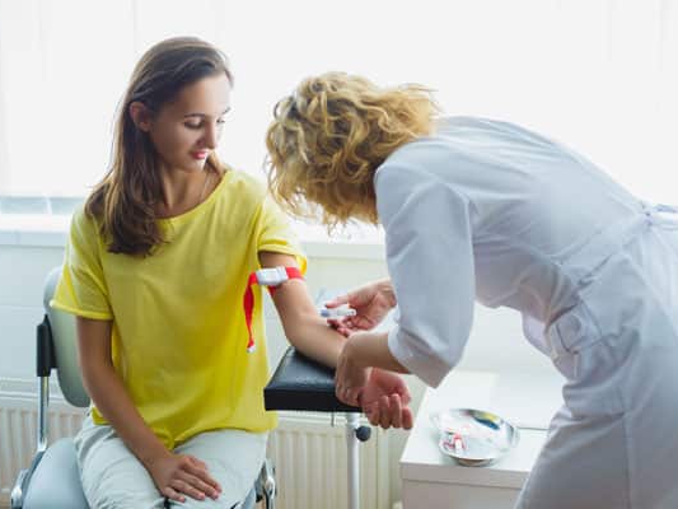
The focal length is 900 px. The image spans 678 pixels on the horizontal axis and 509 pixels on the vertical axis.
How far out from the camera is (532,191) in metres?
1.14

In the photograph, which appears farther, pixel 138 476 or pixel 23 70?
pixel 23 70

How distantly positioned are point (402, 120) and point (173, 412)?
0.76 meters

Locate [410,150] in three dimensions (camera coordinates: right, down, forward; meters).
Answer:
(0.09, -0.13, 1.14)

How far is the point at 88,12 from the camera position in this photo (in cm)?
222

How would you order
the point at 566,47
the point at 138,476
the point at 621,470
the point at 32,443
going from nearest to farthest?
the point at 621,470 < the point at 138,476 < the point at 566,47 < the point at 32,443

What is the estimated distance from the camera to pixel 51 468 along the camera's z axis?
5.53 feet

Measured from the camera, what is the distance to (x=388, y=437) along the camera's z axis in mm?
2236

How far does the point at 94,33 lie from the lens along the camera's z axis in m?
2.22

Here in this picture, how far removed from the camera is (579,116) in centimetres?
202

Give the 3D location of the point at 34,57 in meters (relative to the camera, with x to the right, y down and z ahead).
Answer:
(-0.77, -0.50, 2.27)

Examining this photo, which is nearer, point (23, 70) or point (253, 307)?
point (253, 307)

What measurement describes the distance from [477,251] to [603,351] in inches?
8.1

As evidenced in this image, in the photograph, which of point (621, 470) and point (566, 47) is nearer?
point (621, 470)

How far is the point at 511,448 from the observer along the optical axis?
1.72 metres

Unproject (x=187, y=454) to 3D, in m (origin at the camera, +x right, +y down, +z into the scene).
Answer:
(-0.27, 0.35, 1.59)

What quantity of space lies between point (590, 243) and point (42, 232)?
1591 mm

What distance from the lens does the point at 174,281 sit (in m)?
1.65

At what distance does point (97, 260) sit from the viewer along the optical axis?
166cm

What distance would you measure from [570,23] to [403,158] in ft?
3.40

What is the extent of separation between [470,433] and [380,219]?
2.47ft

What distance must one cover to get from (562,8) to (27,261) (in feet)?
4.85

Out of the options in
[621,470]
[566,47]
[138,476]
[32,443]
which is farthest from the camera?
[32,443]
